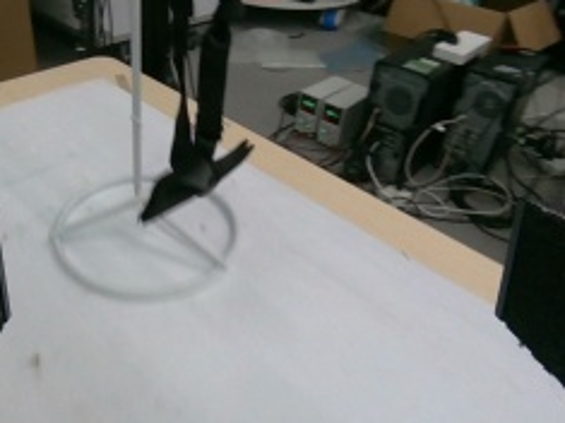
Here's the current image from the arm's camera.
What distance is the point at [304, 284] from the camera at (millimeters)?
About 361 mm.
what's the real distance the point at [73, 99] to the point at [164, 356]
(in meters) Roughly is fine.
About 0.35 m.
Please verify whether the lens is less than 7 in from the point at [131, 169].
No.
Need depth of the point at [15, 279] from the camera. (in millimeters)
About 322 mm.
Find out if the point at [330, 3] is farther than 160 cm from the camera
Yes.
